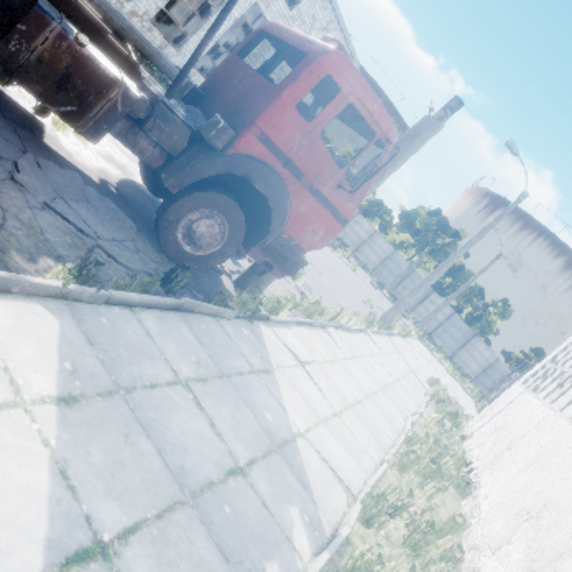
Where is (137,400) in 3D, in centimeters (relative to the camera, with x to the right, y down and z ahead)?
(-124, 93, 449)

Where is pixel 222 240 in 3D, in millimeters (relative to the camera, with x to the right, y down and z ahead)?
(-925, -685, 7648)

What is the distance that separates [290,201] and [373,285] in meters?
37.4

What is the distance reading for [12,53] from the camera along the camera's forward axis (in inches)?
209

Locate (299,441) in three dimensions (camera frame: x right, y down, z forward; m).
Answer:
(0.17, 1.89, 6.70)

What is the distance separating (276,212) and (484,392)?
49.2 metres

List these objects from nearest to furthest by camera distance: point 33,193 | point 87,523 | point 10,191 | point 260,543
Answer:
point 87,523 < point 260,543 < point 10,191 < point 33,193

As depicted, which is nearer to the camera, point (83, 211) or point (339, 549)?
point (339, 549)

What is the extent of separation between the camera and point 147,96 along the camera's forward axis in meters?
6.79

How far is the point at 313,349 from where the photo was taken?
10.8 metres

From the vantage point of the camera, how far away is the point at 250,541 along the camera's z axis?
172 inches

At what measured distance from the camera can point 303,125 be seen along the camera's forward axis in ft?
22.8

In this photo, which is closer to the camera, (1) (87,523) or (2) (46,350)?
(1) (87,523)

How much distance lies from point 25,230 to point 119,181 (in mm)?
3739

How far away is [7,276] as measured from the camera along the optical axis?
157 inches

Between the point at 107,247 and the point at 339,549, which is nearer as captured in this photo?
the point at 339,549

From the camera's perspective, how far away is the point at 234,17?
1124 inches

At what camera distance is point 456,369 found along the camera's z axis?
4415 cm

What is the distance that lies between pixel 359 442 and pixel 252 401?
2.95 meters

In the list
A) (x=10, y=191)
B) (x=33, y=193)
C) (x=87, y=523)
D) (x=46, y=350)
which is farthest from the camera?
(x=33, y=193)

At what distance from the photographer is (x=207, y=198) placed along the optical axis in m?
7.19

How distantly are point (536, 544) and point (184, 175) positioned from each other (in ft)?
21.2

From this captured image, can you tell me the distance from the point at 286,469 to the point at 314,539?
804mm
